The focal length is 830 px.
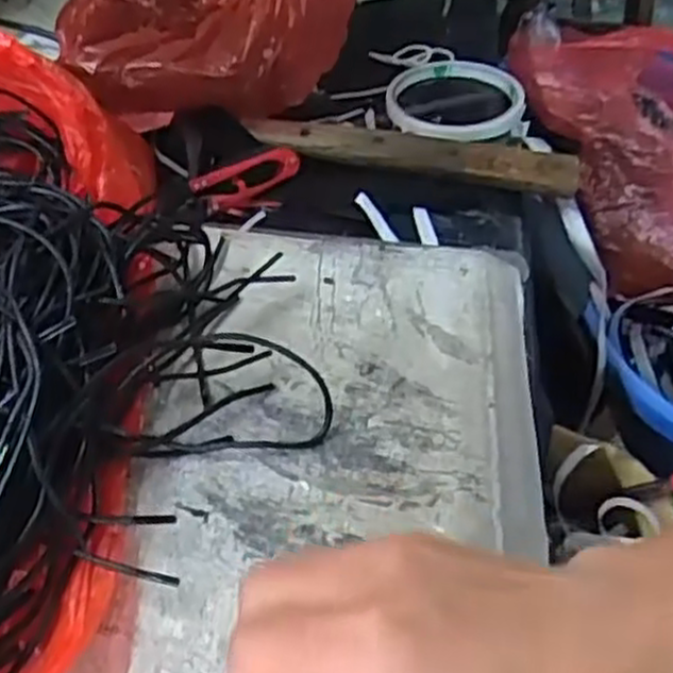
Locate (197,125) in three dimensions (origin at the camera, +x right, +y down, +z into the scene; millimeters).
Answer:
(-84, -127, 485)

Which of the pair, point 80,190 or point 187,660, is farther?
point 80,190

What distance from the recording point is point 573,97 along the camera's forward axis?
0.677 m

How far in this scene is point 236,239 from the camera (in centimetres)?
41.3

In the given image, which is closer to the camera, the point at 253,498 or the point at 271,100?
the point at 253,498

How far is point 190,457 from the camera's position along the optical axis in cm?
32.5

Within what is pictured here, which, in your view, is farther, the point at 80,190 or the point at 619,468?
the point at 619,468

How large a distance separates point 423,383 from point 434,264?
74 mm

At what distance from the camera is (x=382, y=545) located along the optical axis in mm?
243

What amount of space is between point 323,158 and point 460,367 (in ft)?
0.585

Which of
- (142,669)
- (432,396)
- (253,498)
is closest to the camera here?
(142,669)

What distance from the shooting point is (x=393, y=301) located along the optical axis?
389 millimetres

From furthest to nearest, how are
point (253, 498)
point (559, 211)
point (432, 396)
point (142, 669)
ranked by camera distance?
point (559, 211)
point (432, 396)
point (253, 498)
point (142, 669)

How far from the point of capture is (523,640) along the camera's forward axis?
22.6 centimetres

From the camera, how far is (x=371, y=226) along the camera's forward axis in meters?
0.463

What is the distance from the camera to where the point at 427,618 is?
0.728ft

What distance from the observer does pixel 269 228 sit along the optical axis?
46.0cm

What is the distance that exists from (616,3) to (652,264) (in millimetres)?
1513

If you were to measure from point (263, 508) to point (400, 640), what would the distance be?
10.4cm

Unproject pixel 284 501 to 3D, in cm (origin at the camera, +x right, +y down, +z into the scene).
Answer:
(-2.0, 6.2, 31.7)

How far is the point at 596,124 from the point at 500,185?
0.221 metres

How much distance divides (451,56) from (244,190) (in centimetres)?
20.1

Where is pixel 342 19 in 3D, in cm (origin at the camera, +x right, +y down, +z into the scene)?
(0.4, -18.4, 47.5)
